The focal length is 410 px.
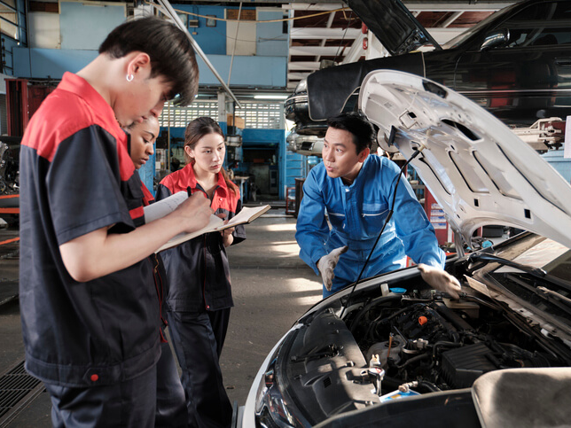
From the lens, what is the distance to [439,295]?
1996 mm

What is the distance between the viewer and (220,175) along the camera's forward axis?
2343 mm

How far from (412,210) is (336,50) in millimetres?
8440

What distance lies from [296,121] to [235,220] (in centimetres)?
523

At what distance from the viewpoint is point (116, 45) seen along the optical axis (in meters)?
0.94

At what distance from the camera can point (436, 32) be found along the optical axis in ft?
26.0

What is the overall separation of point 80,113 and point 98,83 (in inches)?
5.1

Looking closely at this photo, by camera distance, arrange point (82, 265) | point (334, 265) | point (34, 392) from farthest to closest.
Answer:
point (34, 392), point (334, 265), point (82, 265)

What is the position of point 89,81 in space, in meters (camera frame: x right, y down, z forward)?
(-0.44, -0.30, 0.92)

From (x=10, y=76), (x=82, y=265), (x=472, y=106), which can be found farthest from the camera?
(x=10, y=76)

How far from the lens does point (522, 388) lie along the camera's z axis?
875mm

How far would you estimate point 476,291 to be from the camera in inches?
70.9

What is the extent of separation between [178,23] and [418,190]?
193 inches

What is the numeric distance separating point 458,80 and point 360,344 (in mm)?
3382

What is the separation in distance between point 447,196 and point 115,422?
157cm

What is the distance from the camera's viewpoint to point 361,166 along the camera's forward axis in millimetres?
2358

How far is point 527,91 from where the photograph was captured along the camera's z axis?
3.97 metres

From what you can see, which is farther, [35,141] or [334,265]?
[334,265]

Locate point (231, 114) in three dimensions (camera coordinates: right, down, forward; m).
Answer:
(-1.70, -3.15, 12.91)

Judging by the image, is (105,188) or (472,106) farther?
(472,106)

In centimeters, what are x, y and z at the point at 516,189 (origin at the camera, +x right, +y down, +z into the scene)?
(70, -7, 122)

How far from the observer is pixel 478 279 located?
1732 millimetres

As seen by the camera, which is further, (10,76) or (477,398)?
(10,76)
